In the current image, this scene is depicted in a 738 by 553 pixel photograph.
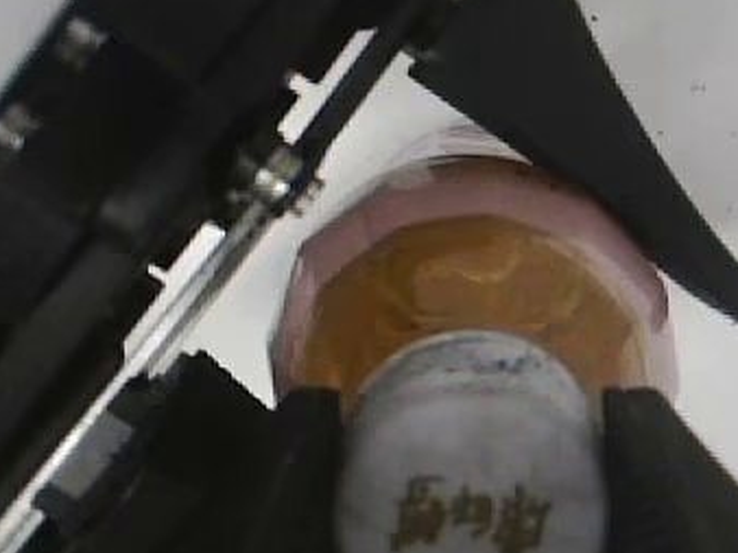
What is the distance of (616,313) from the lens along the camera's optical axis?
145 millimetres

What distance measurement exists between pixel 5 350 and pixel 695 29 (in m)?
0.227

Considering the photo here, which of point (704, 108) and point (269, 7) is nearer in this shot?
point (269, 7)

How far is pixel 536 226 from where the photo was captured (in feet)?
0.480

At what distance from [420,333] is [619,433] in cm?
3.7

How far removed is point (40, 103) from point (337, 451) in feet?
0.165

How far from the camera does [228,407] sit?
0.170m

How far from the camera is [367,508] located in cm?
10.6

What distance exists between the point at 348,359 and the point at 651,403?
0.043 metres

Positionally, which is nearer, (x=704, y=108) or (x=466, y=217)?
(x=466, y=217)

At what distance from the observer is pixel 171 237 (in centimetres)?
13.8

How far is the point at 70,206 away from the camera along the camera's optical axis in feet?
0.406

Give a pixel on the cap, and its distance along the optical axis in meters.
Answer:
(466, 514), 0.105 meters

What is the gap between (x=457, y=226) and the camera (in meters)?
0.143

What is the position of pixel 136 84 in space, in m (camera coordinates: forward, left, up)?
(0.121, 0.025, 0.021)

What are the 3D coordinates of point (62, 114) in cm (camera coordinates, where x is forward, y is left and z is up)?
(12.1, 3.3, 1.8)

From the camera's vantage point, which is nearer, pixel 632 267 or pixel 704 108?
pixel 632 267

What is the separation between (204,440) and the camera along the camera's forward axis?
158mm
